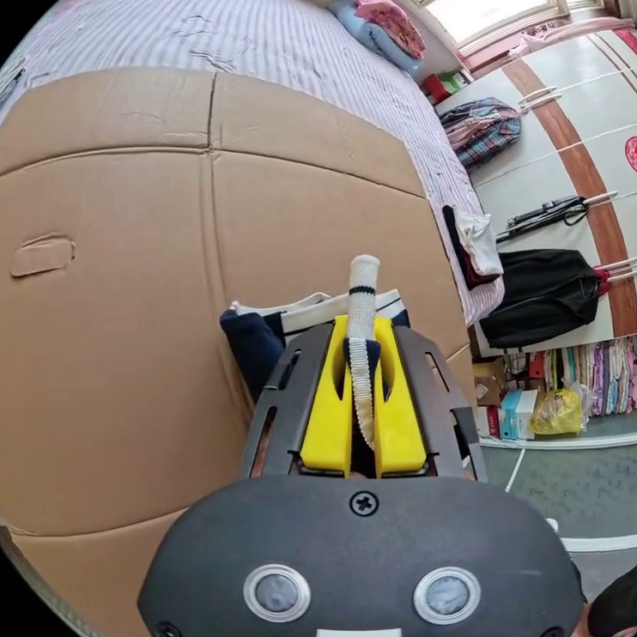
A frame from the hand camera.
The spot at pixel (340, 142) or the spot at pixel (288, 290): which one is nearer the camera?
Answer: The spot at pixel (288, 290).
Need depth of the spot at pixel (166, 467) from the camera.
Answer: Around 27.0 cm.
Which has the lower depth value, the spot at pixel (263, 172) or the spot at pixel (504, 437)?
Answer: The spot at pixel (263, 172).
